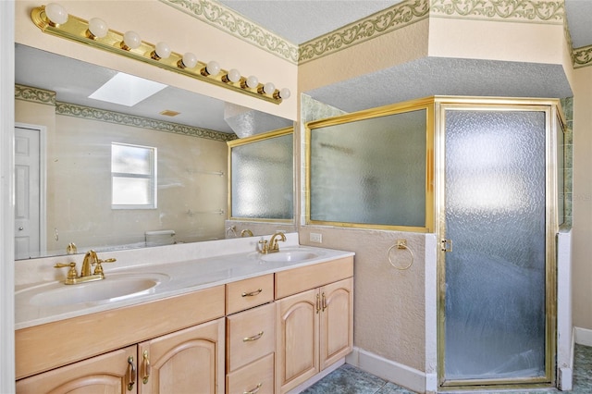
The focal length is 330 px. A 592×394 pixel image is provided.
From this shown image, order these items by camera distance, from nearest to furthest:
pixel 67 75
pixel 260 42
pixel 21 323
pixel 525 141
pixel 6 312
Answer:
pixel 6 312, pixel 21 323, pixel 67 75, pixel 525 141, pixel 260 42

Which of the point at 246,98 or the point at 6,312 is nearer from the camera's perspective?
the point at 6,312

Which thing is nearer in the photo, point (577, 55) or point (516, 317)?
point (516, 317)

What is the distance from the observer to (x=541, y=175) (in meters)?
2.02

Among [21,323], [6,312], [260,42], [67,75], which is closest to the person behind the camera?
[6,312]

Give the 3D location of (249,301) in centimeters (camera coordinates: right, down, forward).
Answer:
(-23, 52, 163)

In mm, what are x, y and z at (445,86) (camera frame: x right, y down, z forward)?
(1109, -821, 2438)

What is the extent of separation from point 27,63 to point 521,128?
8.72 ft

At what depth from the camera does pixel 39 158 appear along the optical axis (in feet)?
4.84

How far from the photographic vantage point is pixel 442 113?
2.05 metres

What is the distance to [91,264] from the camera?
4.94 ft

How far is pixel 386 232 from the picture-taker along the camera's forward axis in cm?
220

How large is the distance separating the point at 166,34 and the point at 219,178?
0.90 m

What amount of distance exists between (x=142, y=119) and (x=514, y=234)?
2331 millimetres

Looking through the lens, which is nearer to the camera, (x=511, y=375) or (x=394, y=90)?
(x=511, y=375)

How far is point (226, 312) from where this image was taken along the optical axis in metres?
1.52

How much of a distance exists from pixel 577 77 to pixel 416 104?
1670 mm

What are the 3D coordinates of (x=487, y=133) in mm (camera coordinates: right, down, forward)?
(1204, -397, 2059)

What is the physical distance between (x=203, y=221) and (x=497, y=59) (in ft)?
6.74

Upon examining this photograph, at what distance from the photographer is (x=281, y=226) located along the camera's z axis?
262 cm

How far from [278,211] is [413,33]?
1545mm

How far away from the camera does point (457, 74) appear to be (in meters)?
2.21

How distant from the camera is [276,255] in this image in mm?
2293
